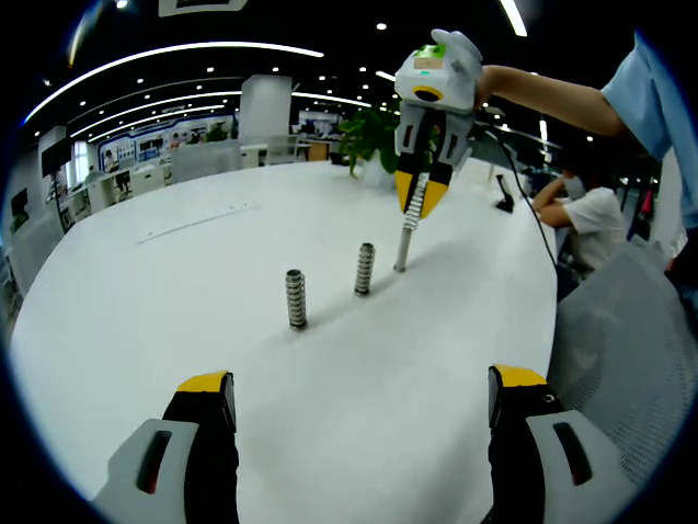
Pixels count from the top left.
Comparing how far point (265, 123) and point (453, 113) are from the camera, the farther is point (265, 123).
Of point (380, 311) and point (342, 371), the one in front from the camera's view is point (342, 371).
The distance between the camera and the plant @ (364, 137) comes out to 63.6cm.
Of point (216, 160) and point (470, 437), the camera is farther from point (216, 160).
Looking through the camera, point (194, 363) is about 15.2cm away.
